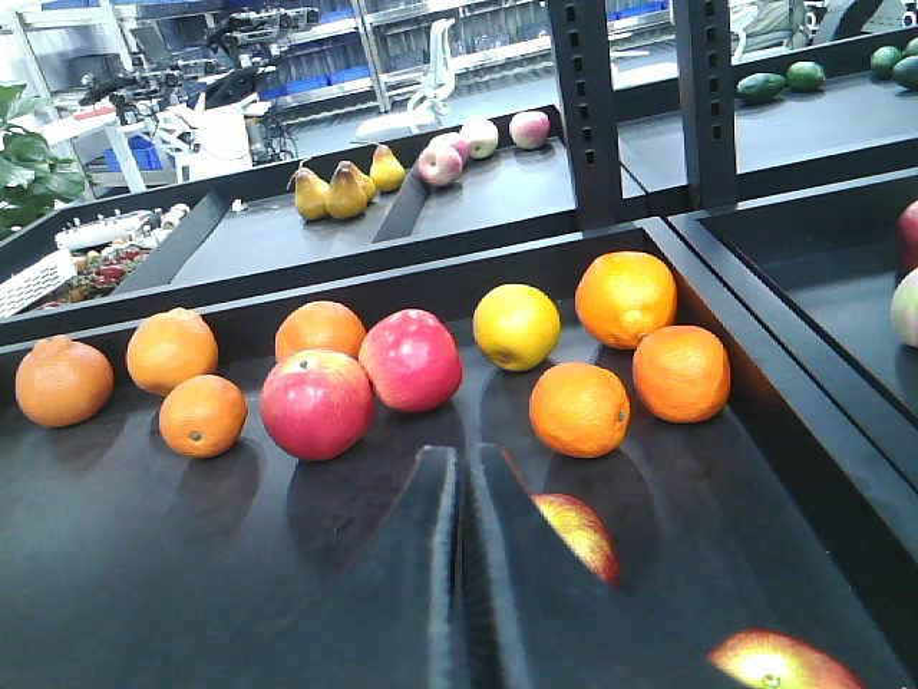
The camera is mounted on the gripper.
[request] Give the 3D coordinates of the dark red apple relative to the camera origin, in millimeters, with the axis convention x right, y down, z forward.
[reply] (-114, 59, 584)
